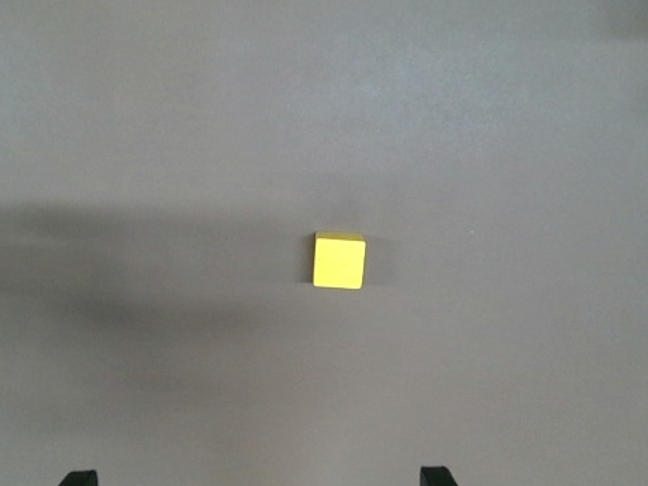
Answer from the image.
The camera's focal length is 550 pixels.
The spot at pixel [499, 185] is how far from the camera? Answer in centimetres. I'd estimate 58.2cm.
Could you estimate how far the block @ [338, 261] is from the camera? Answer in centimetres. Depth: 54.8cm.
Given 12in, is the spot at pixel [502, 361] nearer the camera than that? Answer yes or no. No
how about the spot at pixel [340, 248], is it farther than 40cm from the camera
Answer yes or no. Yes
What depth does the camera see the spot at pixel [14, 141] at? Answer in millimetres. About 567mm.
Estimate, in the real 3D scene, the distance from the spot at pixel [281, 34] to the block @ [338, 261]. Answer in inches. It comes to 9.1in.
